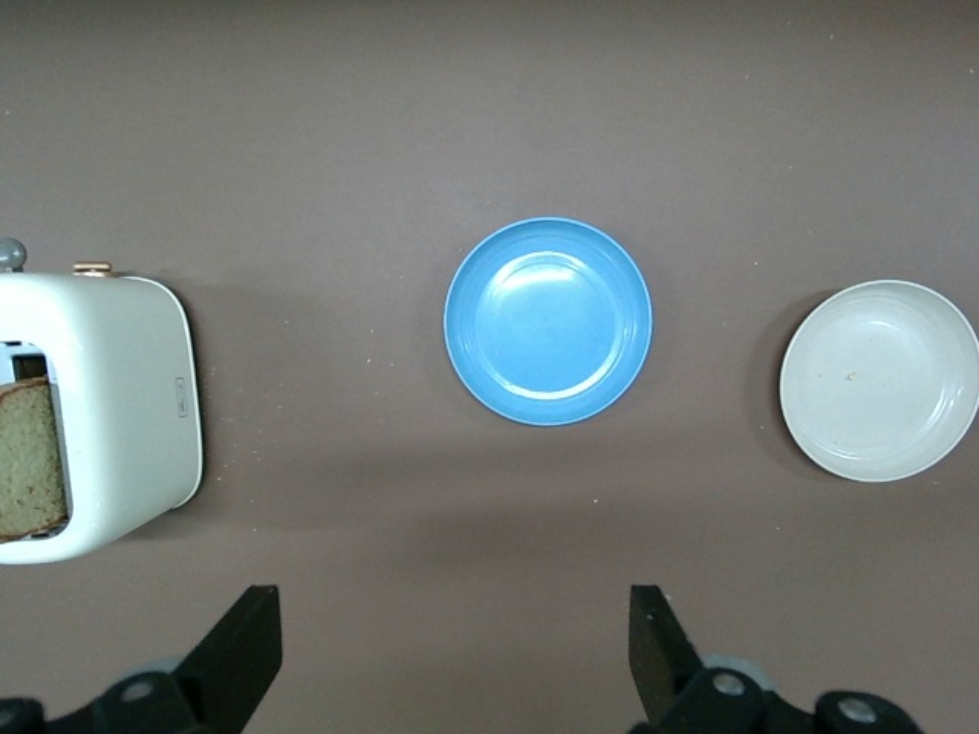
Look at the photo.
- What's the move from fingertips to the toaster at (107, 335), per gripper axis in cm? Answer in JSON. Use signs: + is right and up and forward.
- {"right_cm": -29.2, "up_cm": 6.6, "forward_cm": 30.2}
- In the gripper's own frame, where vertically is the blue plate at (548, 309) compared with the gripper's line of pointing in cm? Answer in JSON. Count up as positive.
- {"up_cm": 8.8}
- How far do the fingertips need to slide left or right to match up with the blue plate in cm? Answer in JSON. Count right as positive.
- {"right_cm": 6.2}
